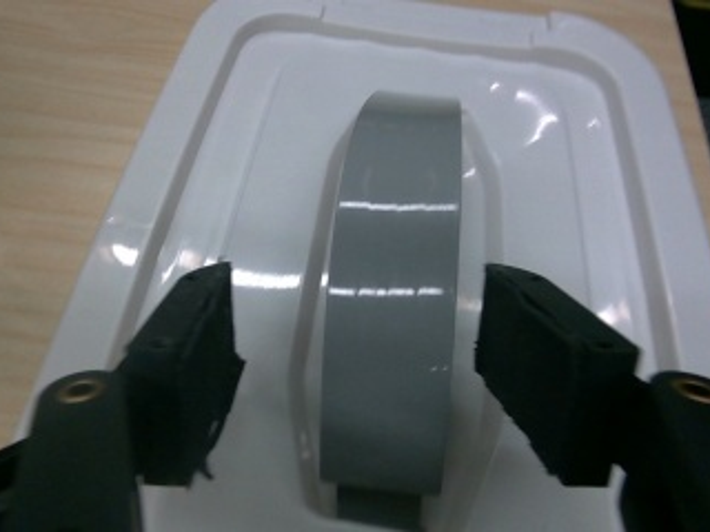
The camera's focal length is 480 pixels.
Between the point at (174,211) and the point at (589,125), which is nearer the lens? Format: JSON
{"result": "point at (174,211)"}
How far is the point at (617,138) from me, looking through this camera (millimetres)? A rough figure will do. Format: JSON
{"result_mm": 174}
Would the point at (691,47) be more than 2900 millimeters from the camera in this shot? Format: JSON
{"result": false}
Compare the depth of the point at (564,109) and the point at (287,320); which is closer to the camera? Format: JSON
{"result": "point at (287,320)"}
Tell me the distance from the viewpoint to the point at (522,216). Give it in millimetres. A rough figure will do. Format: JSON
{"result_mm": 156}
